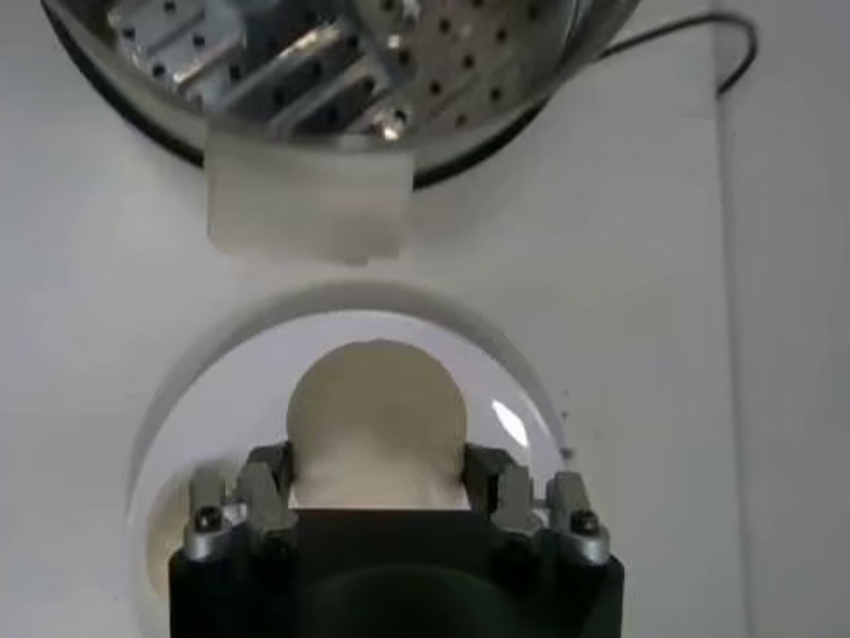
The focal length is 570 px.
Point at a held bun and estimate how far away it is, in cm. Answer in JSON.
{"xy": [377, 420], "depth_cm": 22.7}
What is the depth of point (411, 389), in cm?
23.1
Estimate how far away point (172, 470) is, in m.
0.39
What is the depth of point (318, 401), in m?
0.23
